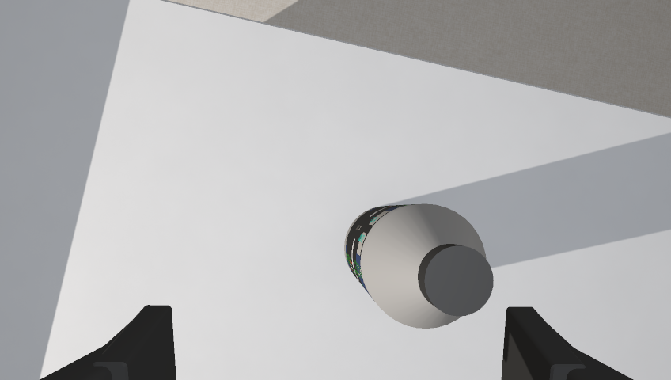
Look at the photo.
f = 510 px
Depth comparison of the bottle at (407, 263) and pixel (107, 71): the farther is pixel (107, 71).
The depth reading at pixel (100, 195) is 396 millimetres.
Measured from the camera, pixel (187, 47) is 405 millimetres away.
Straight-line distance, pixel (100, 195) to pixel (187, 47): 136 millimetres.
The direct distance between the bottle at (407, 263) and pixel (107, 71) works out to 294 millimetres.
